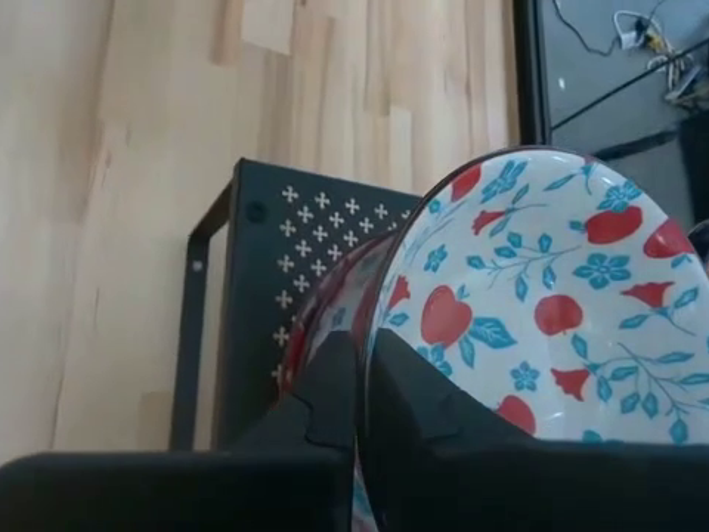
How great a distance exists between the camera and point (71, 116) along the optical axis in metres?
0.301

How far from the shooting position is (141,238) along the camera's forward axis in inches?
12.19

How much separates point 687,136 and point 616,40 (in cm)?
56.5

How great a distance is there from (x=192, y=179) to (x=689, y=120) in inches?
108.03

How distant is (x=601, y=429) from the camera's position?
154 millimetres

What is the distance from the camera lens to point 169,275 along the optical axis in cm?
31.4

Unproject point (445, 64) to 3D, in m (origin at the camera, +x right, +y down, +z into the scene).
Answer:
(0.086, -0.195, 0.473)

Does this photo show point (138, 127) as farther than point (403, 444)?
Yes

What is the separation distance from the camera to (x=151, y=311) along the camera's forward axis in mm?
305

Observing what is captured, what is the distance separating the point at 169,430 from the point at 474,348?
0.754 feet

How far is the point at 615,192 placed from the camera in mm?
143

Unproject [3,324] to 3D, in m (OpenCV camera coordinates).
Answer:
(-0.207, 0.034, 0.263)

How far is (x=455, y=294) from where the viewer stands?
148 mm

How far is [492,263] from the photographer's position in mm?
151

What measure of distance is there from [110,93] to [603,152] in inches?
83.36

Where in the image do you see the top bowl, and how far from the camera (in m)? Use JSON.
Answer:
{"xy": [553, 296], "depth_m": 0.159}

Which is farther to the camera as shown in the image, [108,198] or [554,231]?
[108,198]

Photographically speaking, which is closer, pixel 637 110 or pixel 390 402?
pixel 390 402
